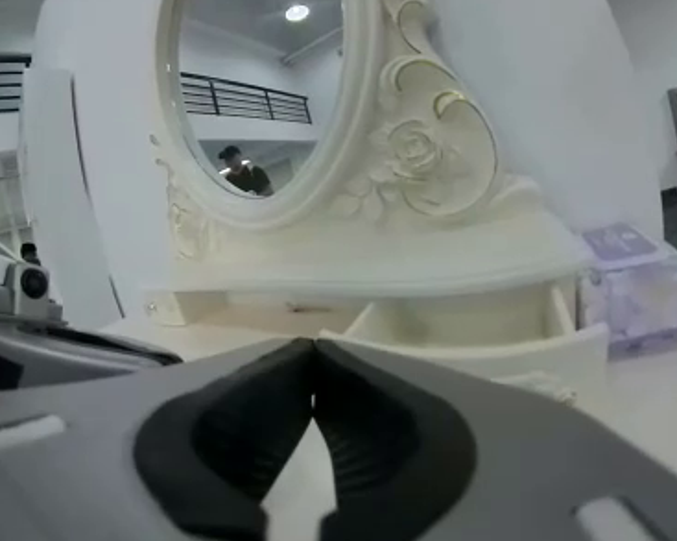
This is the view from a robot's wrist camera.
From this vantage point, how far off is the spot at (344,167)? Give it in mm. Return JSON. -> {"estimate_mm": 334}
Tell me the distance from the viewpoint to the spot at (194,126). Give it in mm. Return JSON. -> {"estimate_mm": 502}
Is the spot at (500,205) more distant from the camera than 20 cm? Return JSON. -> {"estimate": true}
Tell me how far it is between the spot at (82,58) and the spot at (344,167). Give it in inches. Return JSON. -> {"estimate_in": 57.8}
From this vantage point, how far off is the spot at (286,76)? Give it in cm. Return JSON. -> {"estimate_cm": 36.7}
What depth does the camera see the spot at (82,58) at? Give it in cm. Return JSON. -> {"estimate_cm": 71.8}
